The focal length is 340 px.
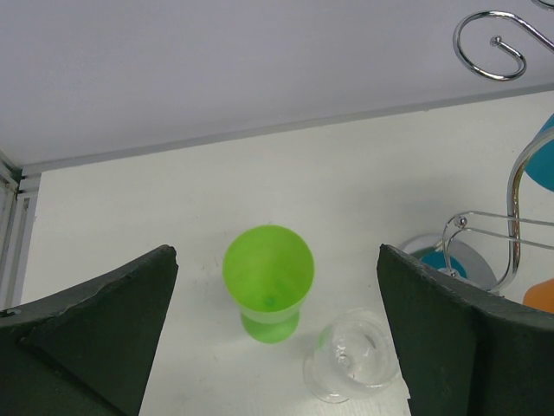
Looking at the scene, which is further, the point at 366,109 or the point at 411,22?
the point at 366,109

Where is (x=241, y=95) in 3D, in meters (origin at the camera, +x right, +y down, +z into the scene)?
(-0.061, -0.193, 0.566)

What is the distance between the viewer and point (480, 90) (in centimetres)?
69.2

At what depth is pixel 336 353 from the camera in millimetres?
256

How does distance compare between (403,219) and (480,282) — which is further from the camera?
(403,219)

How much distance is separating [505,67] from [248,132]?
514 mm

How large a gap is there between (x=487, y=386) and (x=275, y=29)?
20.08 inches

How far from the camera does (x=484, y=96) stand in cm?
68.3

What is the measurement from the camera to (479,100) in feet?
2.215

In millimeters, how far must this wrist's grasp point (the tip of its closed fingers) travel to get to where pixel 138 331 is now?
64

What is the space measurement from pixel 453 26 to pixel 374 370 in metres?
0.556

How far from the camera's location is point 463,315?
0.260 feet

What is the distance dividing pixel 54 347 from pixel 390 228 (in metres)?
0.496

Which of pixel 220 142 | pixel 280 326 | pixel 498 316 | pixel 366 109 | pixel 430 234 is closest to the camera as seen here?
pixel 498 316

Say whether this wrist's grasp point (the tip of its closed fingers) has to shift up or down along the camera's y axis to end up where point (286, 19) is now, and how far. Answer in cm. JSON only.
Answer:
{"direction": "up", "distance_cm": 28.7}

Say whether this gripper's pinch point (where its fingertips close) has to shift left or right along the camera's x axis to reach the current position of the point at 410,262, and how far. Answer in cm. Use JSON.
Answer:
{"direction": "right", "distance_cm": 4.6}

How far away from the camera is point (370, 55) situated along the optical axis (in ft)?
1.831

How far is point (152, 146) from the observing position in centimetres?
60.3

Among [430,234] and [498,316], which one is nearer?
[498,316]

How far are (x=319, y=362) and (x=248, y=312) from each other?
7.3 cm

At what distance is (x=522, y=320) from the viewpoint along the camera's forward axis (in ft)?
0.226

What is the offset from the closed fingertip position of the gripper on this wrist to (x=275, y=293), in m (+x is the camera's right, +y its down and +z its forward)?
(-0.002, 0.078, 0.251)

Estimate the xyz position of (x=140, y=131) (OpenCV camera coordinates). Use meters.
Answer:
(-0.234, -0.137, 0.578)

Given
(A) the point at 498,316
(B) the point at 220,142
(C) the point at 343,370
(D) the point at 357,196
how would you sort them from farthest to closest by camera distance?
(B) the point at 220,142
(D) the point at 357,196
(C) the point at 343,370
(A) the point at 498,316

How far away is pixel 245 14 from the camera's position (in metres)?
0.454

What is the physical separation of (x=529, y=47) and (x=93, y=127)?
0.789m

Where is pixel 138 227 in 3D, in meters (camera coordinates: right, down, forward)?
(-0.209, 0.024, 0.508)
